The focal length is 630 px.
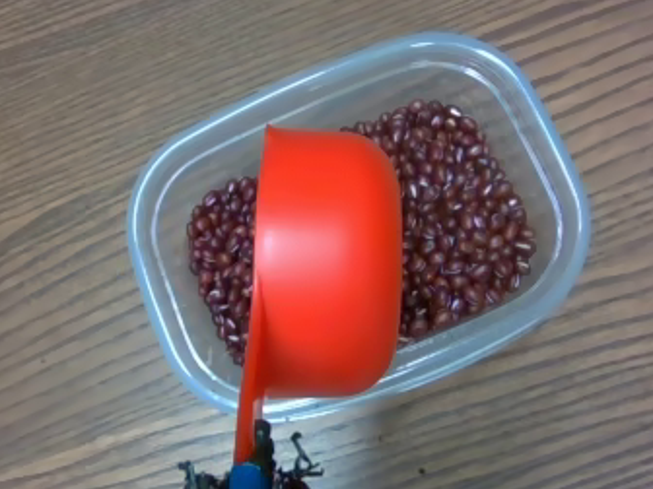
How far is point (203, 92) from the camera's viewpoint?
12.68 inches

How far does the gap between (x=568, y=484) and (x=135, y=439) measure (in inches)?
7.68

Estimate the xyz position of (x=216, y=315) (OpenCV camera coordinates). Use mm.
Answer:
(-47, 30, 263)

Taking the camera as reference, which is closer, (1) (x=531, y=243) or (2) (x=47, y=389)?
(1) (x=531, y=243)

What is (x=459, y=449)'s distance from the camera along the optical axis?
11.02 inches

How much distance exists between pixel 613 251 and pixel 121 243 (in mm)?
230

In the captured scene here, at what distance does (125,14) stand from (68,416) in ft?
0.693

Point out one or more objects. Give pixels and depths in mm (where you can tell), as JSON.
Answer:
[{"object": "orange-red scoop", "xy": [327, 253], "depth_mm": 100}, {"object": "clear tub", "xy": [160, 226]}, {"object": "dark red-brown beans", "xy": [467, 226], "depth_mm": 254}]

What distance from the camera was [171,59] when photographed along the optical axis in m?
0.327

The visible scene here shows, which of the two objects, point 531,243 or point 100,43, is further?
point 100,43

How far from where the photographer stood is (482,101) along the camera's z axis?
0.825 ft

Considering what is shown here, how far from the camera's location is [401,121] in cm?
26.8

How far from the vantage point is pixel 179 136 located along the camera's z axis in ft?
0.784

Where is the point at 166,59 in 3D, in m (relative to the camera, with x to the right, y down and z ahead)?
(-0.084, -0.096, 0.327)

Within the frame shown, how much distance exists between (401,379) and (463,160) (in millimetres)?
95

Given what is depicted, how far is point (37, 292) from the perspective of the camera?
306 millimetres

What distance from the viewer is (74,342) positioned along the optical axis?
0.300 m

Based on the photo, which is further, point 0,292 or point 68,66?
point 68,66
